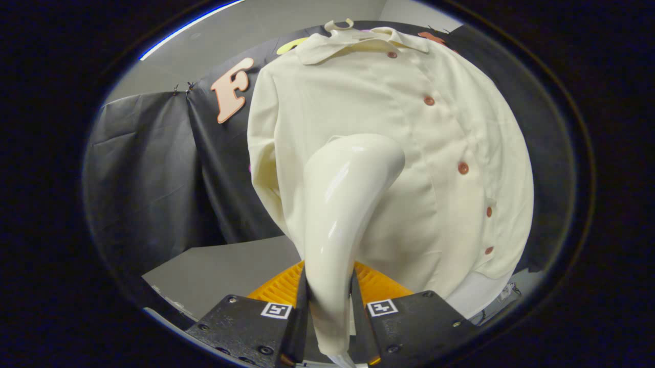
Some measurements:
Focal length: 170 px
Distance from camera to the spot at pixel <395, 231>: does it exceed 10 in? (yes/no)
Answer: no
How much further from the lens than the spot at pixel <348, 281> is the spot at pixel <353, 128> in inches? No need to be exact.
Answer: 3 in
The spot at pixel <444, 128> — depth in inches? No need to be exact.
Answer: 6 in
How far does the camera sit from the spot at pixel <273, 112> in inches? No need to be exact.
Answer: 7 in
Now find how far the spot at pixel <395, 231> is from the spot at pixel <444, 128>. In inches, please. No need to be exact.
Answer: 6 in
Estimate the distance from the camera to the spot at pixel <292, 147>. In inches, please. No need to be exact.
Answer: 7 in
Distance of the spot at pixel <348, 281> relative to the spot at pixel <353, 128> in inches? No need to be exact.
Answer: 7 in
